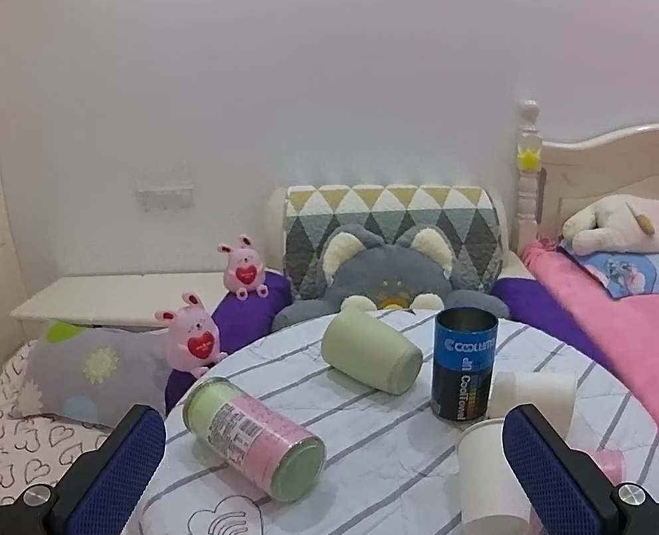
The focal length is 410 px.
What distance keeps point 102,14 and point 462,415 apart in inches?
68.96

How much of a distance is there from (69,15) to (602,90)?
2.094 metres

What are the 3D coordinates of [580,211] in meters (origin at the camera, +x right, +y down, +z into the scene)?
(0.890, -0.211, 1.252)

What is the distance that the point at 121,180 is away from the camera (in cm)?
144.6

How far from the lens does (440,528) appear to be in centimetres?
27.3

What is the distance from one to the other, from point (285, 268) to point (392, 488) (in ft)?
3.150

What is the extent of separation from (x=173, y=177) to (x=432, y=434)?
1348mm

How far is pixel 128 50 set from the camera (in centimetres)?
125.7

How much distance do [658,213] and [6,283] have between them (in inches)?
110.29

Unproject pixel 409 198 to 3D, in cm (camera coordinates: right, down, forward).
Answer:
(24.9, -21.8, 125.2)

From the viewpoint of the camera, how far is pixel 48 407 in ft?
3.188

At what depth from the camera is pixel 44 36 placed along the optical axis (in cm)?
123.5

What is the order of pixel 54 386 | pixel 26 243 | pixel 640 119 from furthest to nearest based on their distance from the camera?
1. pixel 26 243
2. pixel 640 119
3. pixel 54 386

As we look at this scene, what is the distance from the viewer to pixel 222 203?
144.2 cm

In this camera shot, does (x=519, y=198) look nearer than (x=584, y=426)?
No

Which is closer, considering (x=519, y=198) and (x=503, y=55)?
(x=503, y=55)

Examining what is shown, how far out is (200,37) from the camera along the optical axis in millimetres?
1226

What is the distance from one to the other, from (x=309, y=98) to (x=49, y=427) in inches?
52.05

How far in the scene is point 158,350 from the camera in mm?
1055

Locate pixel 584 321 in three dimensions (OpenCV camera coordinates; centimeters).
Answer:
(63.2, 12.6, 86.4)

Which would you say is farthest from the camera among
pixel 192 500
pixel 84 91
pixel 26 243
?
pixel 26 243

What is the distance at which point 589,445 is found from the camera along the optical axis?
0.330 m
